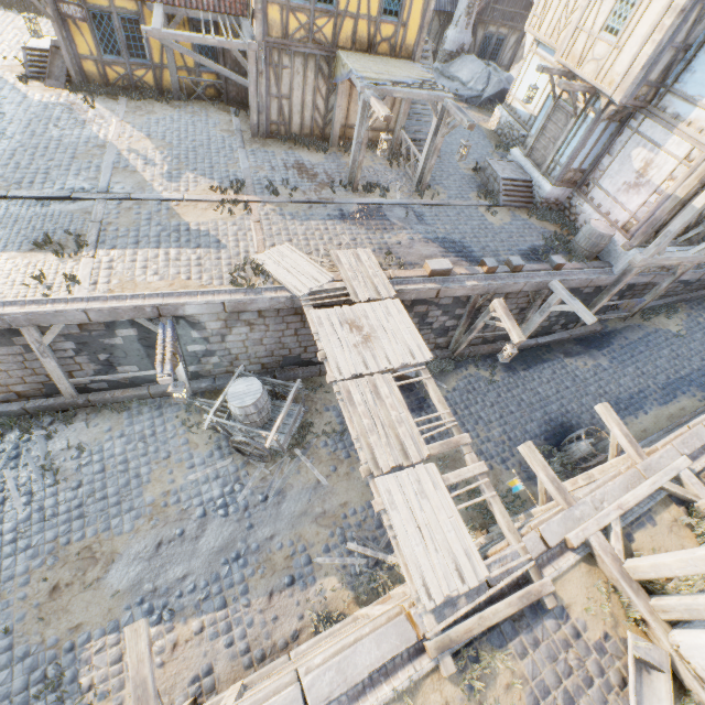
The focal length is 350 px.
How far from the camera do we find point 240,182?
11.6m

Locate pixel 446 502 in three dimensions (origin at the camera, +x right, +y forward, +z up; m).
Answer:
(1.70, 6.38, -2.72)

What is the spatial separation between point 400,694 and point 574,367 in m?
12.7

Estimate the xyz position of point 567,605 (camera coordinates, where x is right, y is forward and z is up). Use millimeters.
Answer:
(3644, 5965, -4278)

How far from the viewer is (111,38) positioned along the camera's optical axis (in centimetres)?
1269

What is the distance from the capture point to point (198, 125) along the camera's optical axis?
1353 centimetres

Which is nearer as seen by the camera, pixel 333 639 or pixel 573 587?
pixel 573 587

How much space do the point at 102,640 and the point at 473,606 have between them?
7.27 m

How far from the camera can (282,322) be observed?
9.82 metres

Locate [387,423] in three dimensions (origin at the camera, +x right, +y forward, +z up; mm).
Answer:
(696, 7070, -1425)

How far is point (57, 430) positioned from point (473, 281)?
1223 centimetres

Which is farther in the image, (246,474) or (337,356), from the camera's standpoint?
(246,474)

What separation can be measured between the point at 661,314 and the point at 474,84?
54.7 feet

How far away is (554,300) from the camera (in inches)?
449

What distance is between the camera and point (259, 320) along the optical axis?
954 cm

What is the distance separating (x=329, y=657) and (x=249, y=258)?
28.4 feet

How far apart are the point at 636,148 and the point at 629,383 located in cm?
823

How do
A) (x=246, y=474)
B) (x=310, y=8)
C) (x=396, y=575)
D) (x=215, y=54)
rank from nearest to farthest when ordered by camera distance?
1. (x=396, y=575)
2. (x=246, y=474)
3. (x=310, y=8)
4. (x=215, y=54)

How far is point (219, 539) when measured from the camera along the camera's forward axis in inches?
332

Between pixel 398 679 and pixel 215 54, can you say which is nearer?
pixel 398 679

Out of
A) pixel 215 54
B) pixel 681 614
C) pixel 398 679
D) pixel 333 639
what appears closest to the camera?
pixel 398 679

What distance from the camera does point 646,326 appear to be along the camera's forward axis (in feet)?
49.1

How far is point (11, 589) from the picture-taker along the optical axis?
286 inches
